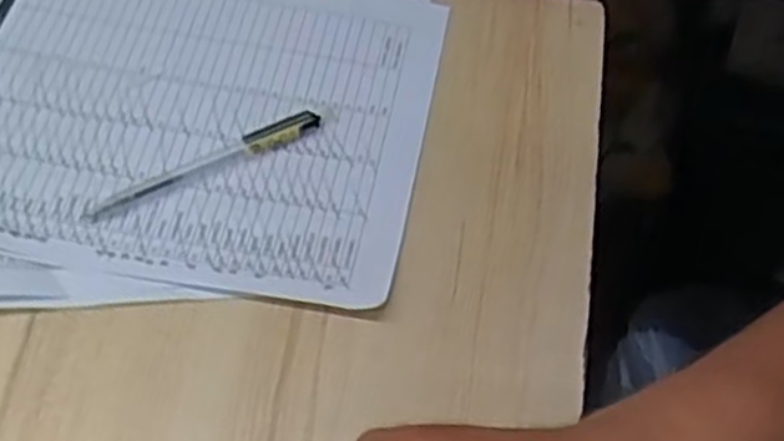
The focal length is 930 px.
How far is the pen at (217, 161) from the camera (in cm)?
49.7
